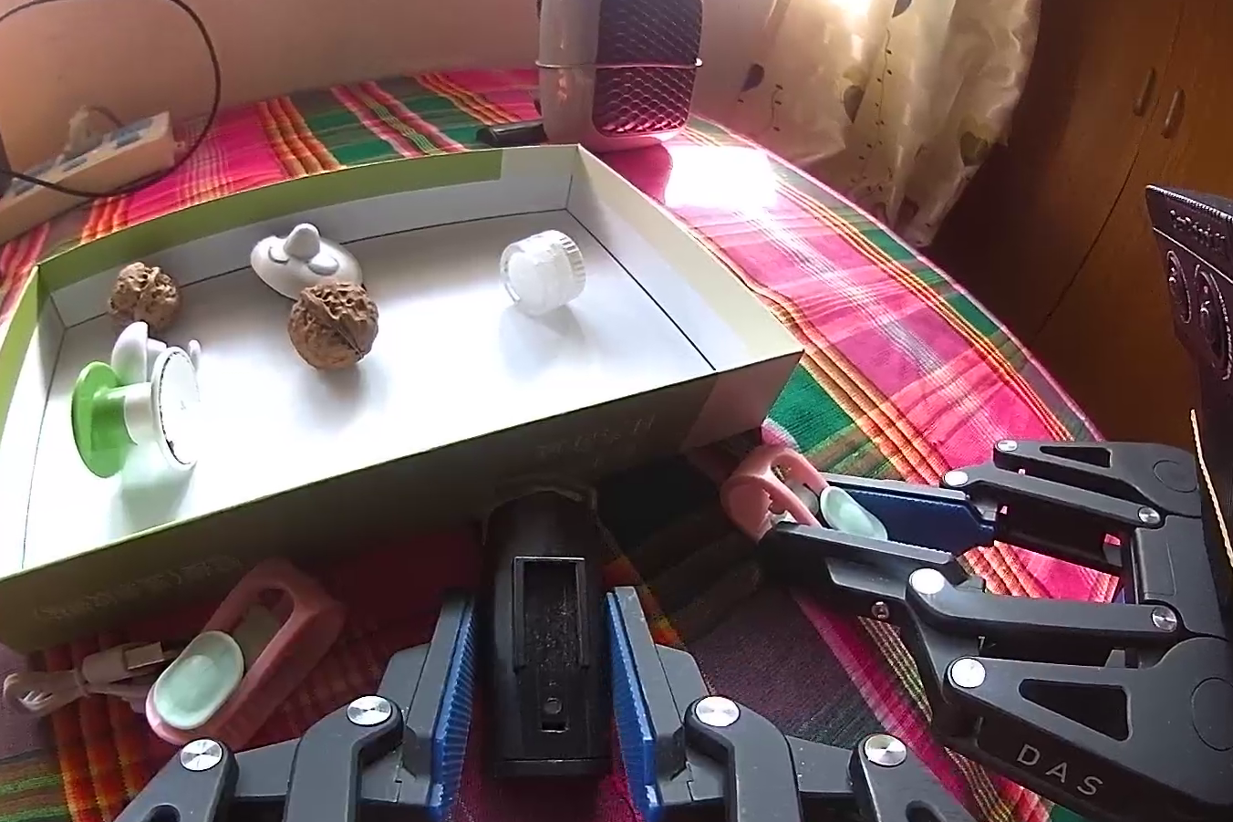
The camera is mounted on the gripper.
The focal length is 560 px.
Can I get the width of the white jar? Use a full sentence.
Measured across, the white jar comes to 1.2 in.
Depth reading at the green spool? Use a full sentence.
The green spool lies at roughly 4.8 in from the camera.
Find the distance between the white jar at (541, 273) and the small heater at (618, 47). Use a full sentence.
In the real scene, the white jar and the small heater are separated by 7.2 in, point to point.
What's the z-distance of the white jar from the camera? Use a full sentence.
From the lens, the white jar is about 7.2 in away.
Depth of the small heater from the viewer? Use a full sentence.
The camera is separated from the small heater by 9.7 in.
